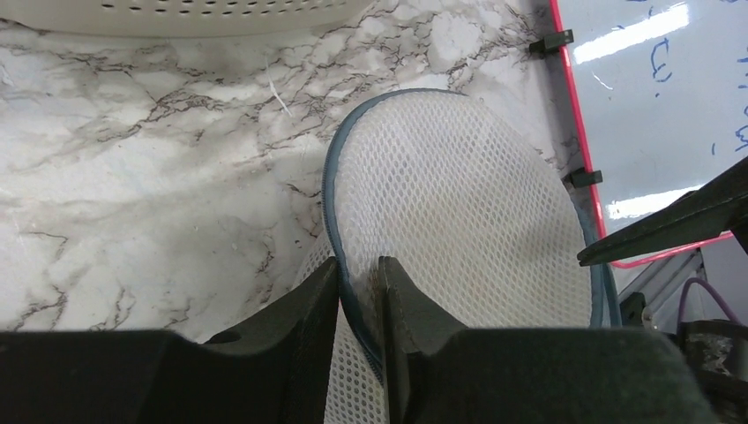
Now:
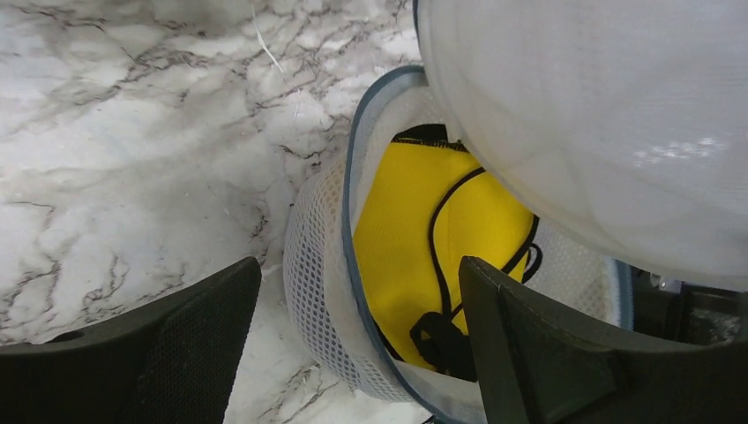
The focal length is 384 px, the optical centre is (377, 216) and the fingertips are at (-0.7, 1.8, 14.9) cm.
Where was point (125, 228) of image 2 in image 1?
[135, 260]
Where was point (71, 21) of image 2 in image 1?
[102, 67]
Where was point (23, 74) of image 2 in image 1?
[52, 112]
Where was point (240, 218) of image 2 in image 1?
[247, 253]
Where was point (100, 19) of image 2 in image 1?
[128, 66]
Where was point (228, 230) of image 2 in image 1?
[235, 265]
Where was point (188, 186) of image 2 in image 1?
[198, 221]
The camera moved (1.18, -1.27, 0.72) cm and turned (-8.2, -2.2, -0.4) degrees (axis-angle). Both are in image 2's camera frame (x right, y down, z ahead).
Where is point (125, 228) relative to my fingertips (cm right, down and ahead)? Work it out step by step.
Match in image 1: (135, 260)
Lens distortion: small
With the camera's turn undone = (135, 260) rotated by (8.2, 2.2, 0.4) degrees = (156, 203)
Shift in x = 156 − 125 = 31 px
Pixels from centre = 156 − 377 = -221 px
Depth = (focal length × move right − pixels from centre × move ahead) ÷ shift = (384 × 1.18 − (-221) × 0.72) ÷ 31 = (453.12 − (-159.12)) ÷ 31 = 612.24 ÷ 31 = 19.7 cm
Right of the camera ≈ -13.1 cm
Down from the camera ≈ 0.6 cm
From the fingertips = (right, down, depth) − fingertips = (-13.1, 0.6, 19.7) − (-0.7, 1.8, 14.9) = (-12.4, -1.2, 4.8) cm
Between the fingers? no
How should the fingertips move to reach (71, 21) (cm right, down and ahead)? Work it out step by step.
Match in image 1: (102, 67)
Lens distortion: small
With the camera's turn undone = (102, 67) rotated by (8.2, 2.2, 0.4) degrees = (107, 3)
Shift in x = 107 − 71 = 36 px
Pixels from centre = 107 − 377 = -270 px
Depth = (focal length × move right − pixels from centre × move ahead) ÷ shift = (384 × 1.18 − (-270) × 0.72) ÷ 36 = (453.12 − (-194.4)) ÷ 36 = 647.52 ÷ 36 = 18.0 cm
Right of the camera ≈ -14.6 cm
Down from the camera ≈ -9.3 cm
From the fingertips = (right, down, depth) − fingertips = (-14.6, -9.3, 18.0) − (-0.7, 1.8, 14.9) = (-13.9, -11.1, 3.1) cm
Between the fingers? no
